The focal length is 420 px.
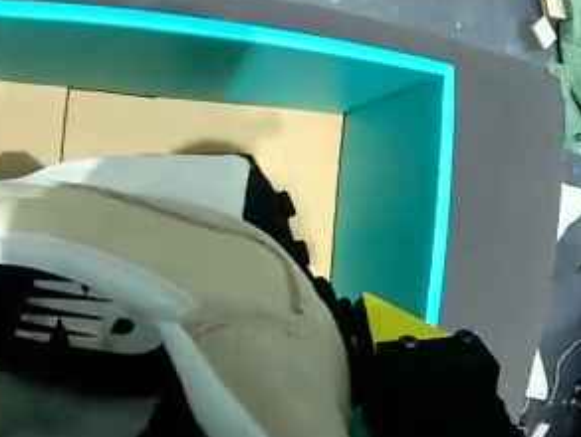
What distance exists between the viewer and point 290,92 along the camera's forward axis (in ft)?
0.834

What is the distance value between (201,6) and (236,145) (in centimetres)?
11.1

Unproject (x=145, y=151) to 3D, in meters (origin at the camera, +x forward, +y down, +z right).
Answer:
(0.286, -0.044, -0.104)

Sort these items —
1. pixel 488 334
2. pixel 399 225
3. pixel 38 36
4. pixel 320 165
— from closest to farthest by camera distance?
pixel 38 36 < pixel 399 225 < pixel 320 165 < pixel 488 334

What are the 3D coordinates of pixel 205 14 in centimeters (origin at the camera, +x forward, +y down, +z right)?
(28.7, -15.1, -6.8)

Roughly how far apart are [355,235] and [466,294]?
6.78 inches

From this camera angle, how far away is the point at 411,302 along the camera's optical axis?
0.221 metres

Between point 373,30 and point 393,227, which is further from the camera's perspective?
point 373,30

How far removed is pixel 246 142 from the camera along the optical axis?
0.997ft

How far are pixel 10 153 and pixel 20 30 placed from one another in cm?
13.5

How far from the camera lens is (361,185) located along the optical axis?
0.286 metres

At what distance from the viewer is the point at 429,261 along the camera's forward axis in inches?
8.07

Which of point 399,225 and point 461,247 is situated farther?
point 461,247

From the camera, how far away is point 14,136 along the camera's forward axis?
0.257 metres

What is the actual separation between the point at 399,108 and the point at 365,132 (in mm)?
47

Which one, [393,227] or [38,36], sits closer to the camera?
[38,36]

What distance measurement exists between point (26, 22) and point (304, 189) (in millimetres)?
226

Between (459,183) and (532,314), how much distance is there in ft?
0.649

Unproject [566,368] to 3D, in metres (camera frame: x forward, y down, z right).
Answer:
(1.568, 0.761, 1.237)

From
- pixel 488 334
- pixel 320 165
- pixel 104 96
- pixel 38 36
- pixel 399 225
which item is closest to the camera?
pixel 38 36

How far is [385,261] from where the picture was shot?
25.1 cm

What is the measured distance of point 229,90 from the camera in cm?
25.4

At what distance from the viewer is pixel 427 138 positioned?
20.8 cm
